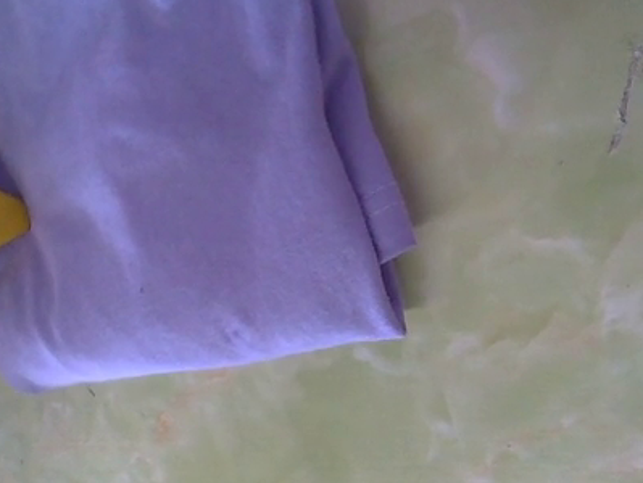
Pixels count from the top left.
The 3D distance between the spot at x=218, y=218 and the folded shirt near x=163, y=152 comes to 3.7 cm.
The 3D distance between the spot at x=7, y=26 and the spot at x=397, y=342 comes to 22.9 cm.
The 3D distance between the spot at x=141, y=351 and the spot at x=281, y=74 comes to 12.3 cm.
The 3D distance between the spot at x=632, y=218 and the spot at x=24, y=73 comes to 25.5 cm.
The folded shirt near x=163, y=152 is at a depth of 24.2 cm.
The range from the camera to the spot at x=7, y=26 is 28.7 cm.
